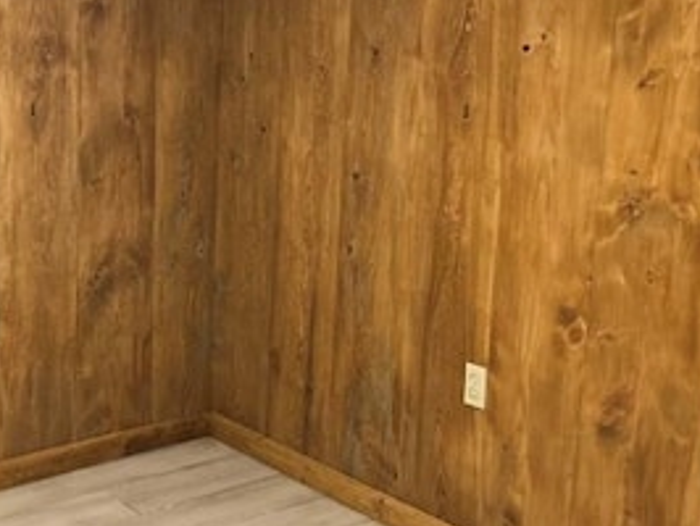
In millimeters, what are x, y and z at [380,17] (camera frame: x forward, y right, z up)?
(3667, 84, 715)

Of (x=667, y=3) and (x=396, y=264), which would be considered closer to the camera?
(x=667, y=3)

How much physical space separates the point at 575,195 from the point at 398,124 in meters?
0.63

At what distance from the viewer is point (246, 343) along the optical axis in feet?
14.1

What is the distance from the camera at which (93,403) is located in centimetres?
413

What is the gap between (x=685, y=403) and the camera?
3133 millimetres

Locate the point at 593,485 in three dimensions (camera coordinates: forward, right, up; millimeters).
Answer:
(3354, 614, -568)

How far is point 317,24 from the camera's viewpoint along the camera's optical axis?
3858 mm

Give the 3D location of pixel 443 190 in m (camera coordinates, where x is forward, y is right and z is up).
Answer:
(3.59, 0.26, 0.20)

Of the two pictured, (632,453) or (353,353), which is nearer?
(632,453)

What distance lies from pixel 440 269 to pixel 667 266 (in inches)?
28.2

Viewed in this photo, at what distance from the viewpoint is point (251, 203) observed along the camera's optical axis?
4.19m

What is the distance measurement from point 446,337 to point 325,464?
2.32 ft

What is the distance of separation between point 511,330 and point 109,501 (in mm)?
1379

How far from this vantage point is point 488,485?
3606 millimetres

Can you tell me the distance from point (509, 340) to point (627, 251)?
46cm

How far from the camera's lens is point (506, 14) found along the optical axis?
3358 mm

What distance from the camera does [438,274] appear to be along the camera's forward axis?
364 centimetres

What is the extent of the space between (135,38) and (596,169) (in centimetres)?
156

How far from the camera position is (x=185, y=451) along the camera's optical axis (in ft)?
14.2
